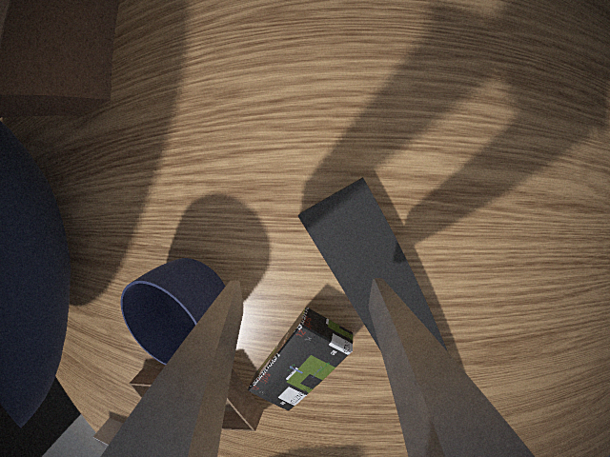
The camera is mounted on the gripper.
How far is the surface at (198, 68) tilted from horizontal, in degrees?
0

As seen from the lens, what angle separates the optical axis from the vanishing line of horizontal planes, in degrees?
71

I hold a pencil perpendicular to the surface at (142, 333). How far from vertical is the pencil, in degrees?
89

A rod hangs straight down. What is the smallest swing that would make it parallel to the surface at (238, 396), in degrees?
0

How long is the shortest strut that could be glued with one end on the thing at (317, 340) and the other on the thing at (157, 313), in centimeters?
3

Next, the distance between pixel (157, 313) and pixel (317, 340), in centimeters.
9

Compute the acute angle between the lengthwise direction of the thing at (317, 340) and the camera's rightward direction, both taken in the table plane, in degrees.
60

